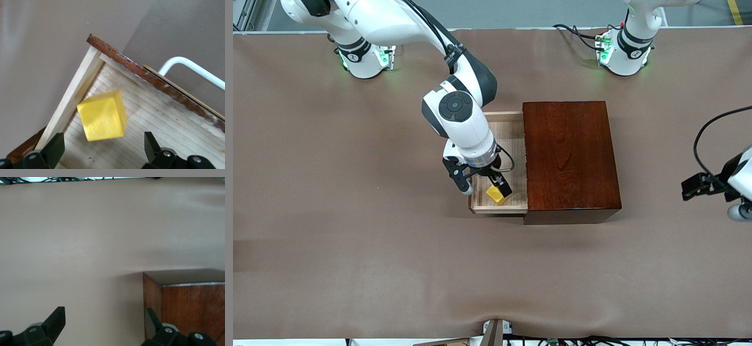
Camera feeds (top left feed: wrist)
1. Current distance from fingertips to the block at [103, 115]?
2.4 centimeters
